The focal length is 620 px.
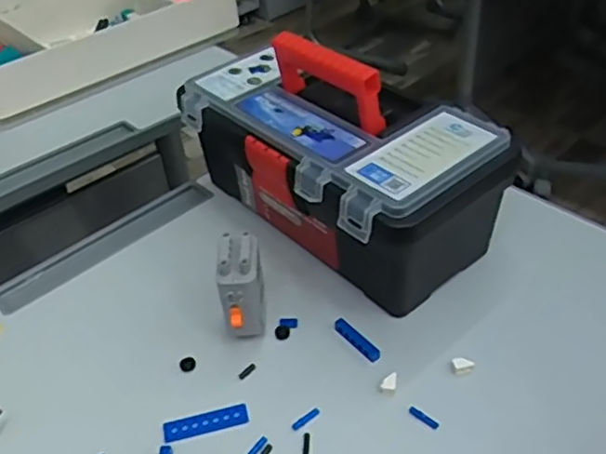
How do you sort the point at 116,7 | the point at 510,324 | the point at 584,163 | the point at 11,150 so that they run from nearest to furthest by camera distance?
1. the point at 510,324
2. the point at 11,150
3. the point at 116,7
4. the point at 584,163

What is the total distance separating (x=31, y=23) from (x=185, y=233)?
67.1 cm

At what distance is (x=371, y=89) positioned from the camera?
1.648 ft

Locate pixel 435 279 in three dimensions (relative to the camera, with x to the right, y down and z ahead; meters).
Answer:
(0.126, 0.050, 0.591)

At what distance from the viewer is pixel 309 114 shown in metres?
0.56

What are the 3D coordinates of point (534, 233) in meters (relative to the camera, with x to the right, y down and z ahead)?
(0.218, 0.006, 0.583)

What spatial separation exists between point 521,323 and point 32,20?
0.95 metres

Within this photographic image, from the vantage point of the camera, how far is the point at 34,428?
477 millimetres

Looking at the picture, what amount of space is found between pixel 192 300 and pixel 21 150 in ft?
1.66

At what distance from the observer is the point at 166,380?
506mm

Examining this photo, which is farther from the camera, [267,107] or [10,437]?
[267,107]

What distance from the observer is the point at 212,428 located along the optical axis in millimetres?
468

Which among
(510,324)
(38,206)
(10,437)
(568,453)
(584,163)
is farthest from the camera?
(584,163)

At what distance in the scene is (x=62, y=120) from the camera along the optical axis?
0.94 metres

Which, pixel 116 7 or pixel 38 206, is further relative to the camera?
pixel 38 206

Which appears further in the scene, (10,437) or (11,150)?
(11,150)

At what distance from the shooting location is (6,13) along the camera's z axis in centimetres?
106.3

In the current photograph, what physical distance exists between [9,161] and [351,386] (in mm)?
687

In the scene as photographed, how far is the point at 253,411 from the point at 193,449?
0.05 m

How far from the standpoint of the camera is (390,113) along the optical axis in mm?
567

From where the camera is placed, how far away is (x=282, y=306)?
1.800 feet

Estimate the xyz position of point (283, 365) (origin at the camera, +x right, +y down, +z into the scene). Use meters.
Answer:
(-0.017, 0.114, 0.513)

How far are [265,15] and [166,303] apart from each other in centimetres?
222.8
